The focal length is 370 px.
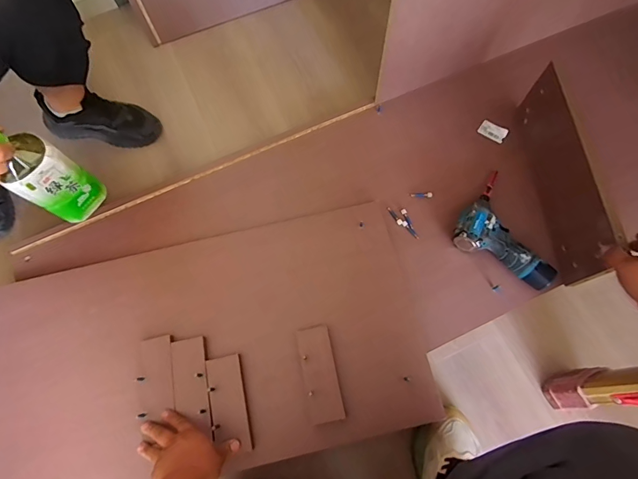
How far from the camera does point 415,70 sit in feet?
2.855

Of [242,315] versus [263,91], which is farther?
[263,91]

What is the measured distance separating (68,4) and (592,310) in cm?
121.4

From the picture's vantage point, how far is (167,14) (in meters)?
1.101

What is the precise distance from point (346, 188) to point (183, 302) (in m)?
0.411

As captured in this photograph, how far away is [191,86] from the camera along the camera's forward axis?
1084 mm

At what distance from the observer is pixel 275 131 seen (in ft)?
3.394

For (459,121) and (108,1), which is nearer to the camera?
(459,121)

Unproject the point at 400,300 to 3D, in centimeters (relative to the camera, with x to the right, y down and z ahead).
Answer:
(16.1, 12.2, 74.3)

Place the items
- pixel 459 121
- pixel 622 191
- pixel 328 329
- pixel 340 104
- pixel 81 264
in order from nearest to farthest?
pixel 328 329, pixel 81 264, pixel 459 121, pixel 340 104, pixel 622 191

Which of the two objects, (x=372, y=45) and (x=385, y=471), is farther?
(x=372, y=45)

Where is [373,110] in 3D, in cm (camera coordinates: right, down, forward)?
(13.2, -31.3, 90.5)

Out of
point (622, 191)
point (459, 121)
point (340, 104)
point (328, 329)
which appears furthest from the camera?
point (622, 191)

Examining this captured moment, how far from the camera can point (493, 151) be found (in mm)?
882

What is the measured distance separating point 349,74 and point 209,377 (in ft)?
2.839

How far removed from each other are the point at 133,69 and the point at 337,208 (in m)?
0.810

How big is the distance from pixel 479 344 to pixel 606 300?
0.983 feet

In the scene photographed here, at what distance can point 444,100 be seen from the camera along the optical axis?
2.974ft

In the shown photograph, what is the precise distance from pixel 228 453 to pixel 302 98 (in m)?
0.887

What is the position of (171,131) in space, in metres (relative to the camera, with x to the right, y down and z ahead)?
(-0.407, -0.297, 1.030)

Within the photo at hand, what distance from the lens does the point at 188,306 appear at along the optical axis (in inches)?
28.86

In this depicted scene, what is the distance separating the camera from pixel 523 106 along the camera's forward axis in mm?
892

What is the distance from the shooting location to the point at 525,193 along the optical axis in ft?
2.765
